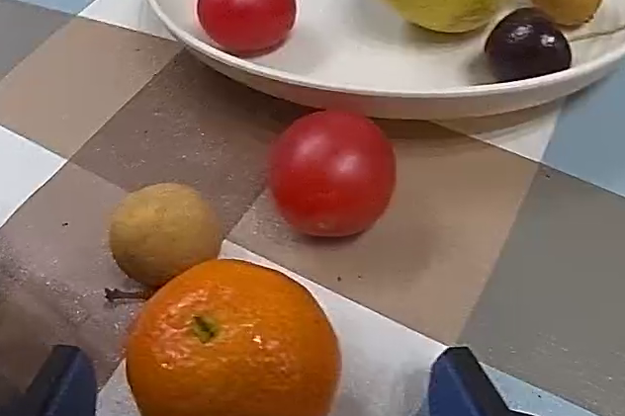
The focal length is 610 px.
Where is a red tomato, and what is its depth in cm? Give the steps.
Pixel: (332, 163)
Edge pixels: (269, 173), (395, 173)
Size in the image = 395 - 269 = 126 px
Actual size ~ 2.9 cm
Depth = focal length * actual size / size in the image = 610 * 2.9 / 126 = 14.0 cm
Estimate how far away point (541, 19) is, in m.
0.156
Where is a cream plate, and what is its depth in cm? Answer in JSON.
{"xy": [349, 51], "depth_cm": 19.6}
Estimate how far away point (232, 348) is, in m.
0.105
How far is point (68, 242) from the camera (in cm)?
16.8
